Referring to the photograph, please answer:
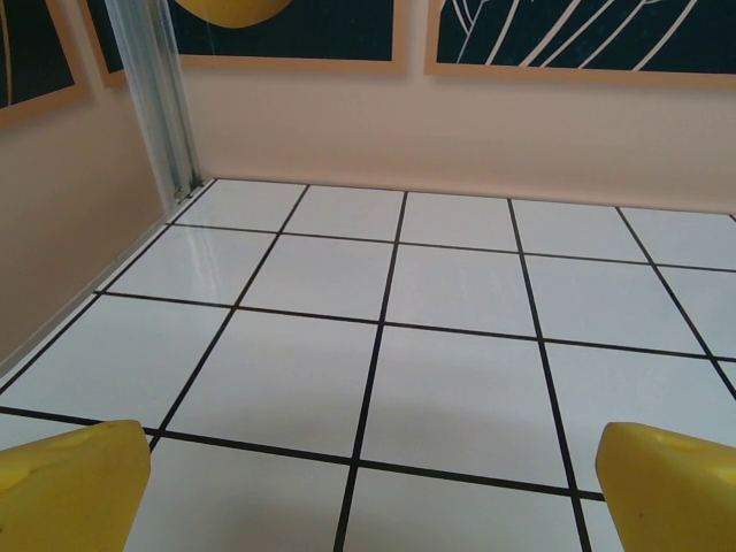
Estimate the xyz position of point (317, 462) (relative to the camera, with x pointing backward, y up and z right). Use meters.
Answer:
(-0.213, -0.087, -0.022)

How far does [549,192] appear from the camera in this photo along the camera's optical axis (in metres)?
0.47

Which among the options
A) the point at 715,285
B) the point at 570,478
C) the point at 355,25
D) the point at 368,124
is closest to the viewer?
the point at 570,478

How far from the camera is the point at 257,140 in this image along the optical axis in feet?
1.62

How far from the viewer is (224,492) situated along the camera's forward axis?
201 mm

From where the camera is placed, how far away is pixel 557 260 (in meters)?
0.35

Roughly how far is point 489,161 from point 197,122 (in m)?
0.32

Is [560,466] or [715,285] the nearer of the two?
[560,466]

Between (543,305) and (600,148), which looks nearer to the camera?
(543,305)

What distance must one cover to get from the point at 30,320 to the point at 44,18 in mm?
225

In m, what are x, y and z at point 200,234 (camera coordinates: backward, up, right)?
(-0.386, 0.038, -0.140)

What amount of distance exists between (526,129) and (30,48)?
0.42m

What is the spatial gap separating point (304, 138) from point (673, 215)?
36.6 centimetres

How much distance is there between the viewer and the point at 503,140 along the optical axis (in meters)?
0.45

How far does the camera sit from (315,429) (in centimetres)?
22.8

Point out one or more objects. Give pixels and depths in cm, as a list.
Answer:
- metal corner post (156, 99): 45.2 cm

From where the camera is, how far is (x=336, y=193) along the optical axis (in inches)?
17.66

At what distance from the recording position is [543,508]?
0.20 metres
